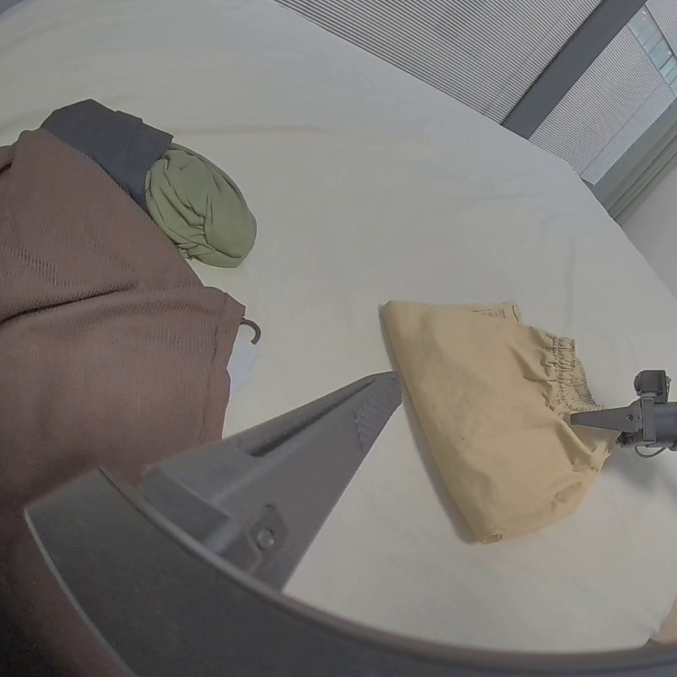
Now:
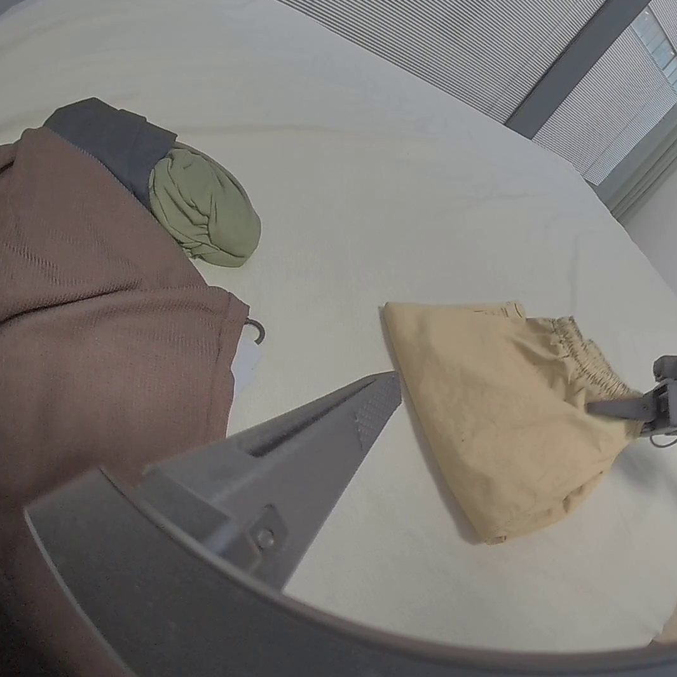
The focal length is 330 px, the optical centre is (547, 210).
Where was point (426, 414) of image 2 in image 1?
[426, 412]
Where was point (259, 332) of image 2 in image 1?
[255, 332]
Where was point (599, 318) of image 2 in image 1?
[596, 318]
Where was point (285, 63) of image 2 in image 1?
[281, 63]
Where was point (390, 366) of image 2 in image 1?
[389, 366]
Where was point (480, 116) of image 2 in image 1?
[477, 116]
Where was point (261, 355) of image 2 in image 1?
[257, 355]
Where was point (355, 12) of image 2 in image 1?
[351, 12]
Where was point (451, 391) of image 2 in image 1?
[448, 391]
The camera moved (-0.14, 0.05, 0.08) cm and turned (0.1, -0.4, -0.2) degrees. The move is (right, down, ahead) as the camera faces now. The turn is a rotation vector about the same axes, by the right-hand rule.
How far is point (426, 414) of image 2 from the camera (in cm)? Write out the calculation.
In image 1: (426, 412)
Lens distortion: too large to triangulate
Depth ~ 25.9 cm
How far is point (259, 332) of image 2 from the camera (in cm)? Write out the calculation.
In image 1: (255, 332)
Lens distortion: too large to triangulate
Depth ~ 21.3 cm
